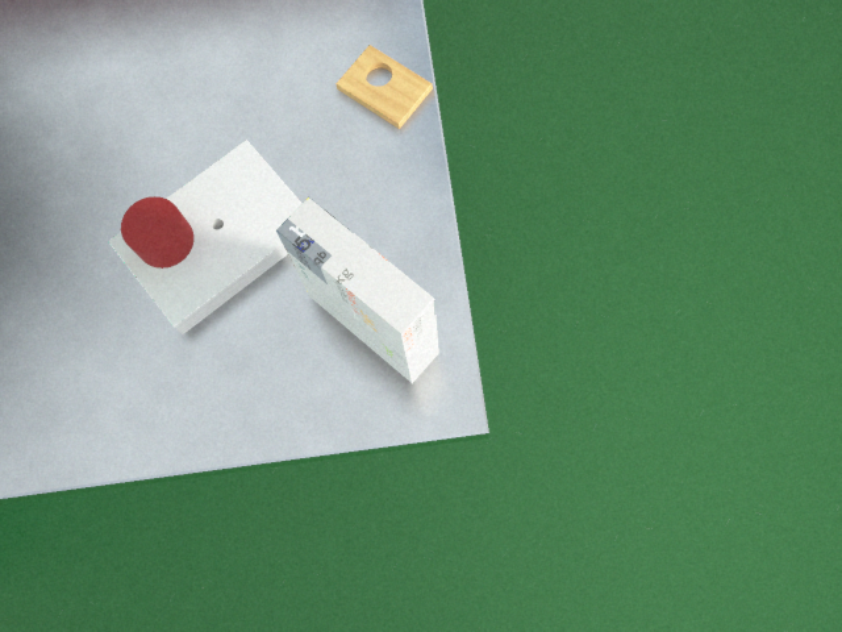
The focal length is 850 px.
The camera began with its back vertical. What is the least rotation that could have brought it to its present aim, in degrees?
73°.
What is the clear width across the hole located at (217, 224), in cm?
1.0 centimetres.
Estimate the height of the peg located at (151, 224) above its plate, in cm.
3.3 centimetres.
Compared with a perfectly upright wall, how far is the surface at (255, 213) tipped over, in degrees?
90°.
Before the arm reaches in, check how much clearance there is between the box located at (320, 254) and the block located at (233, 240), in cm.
3.7 centimetres.
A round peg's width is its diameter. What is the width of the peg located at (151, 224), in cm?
4.8 centimetres.
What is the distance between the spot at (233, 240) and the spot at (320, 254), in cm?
16.0 centimetres.
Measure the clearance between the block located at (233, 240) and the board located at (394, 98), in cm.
9.5 centimetres.
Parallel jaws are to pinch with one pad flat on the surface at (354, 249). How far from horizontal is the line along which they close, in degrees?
90°.
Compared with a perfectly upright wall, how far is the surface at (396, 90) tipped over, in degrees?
90°.
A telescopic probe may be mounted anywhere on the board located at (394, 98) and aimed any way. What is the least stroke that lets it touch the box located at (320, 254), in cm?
13.9 centimetres.
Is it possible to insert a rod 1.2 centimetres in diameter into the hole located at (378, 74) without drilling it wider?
Yes.
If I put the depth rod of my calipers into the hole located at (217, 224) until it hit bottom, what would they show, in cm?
1.3 centimetres.
